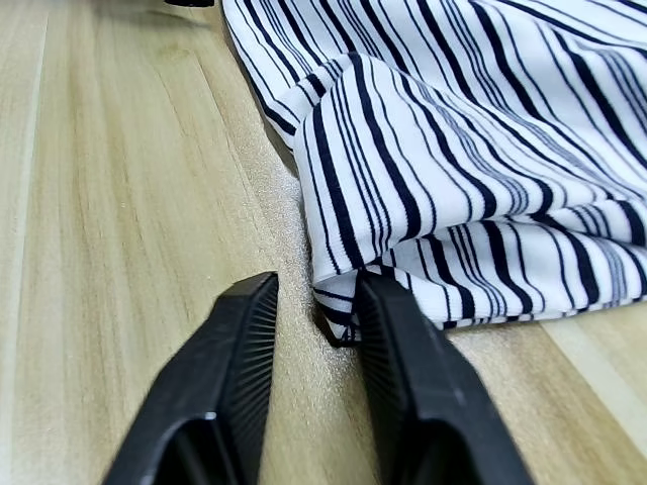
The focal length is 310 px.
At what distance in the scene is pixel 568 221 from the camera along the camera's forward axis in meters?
0.095

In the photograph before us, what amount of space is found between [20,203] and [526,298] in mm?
202

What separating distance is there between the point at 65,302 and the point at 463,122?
163 millimetres

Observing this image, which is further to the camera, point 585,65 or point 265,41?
point 265,41

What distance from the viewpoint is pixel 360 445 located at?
0.080m

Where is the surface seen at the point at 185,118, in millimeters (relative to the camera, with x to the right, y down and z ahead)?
(-71, -73, 159)

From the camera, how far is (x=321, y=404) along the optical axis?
85 mm

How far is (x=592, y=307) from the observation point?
0.091m

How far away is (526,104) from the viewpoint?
130mm

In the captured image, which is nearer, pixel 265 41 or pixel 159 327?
pixel 159 327

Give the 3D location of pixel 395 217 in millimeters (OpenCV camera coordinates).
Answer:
(21, -12, 89)

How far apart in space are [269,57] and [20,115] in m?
0.144

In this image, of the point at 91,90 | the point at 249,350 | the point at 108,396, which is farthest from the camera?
the point at 91,90

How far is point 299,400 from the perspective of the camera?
0.086m

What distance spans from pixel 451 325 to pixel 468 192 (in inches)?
1.57

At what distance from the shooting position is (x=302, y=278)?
0.347 ft

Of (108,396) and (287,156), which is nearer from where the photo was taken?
(108,396)

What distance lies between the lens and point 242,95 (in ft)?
0.539

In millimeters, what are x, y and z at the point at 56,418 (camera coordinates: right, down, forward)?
(-78, 47, 89)

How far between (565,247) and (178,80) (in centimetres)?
20.4

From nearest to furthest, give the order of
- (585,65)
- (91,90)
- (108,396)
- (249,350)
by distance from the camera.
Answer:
(249,350), (108,396), (585,65), (91,90)

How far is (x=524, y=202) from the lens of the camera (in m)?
0.093

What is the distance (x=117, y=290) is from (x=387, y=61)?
0.163 meters
